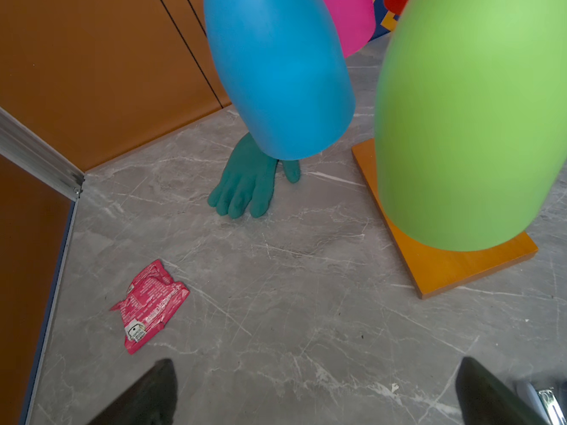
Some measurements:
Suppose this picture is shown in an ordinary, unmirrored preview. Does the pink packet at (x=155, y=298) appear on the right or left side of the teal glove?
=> left
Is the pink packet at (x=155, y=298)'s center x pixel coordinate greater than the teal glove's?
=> no
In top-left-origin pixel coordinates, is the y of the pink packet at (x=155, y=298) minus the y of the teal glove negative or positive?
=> positive
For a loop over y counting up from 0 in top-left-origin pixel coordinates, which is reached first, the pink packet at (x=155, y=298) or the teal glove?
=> the teal glove
